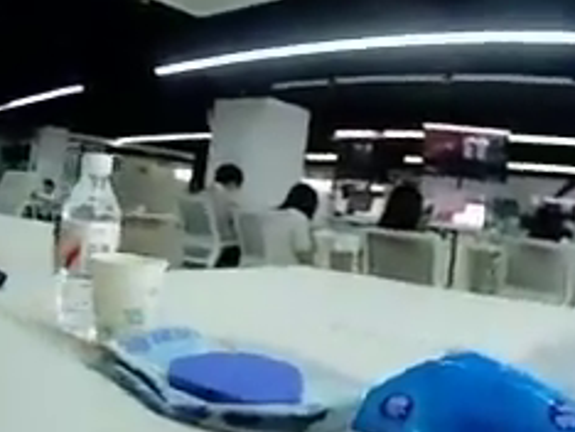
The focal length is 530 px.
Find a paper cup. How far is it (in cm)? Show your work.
Location: (126, 278)
Opposite edges: (129, 254), (129, 332)
Apparent span = 332 - 254 = 78 px
True span ~ 6.9 cm
Depth = focal length * true span / apparent span = 530 * 6.9 / 78 = 46.9 cm
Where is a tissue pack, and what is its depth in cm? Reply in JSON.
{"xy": [458, 413], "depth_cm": 24.7}
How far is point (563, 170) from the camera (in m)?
4.898
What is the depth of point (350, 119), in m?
5.574
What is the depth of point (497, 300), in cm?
104.1
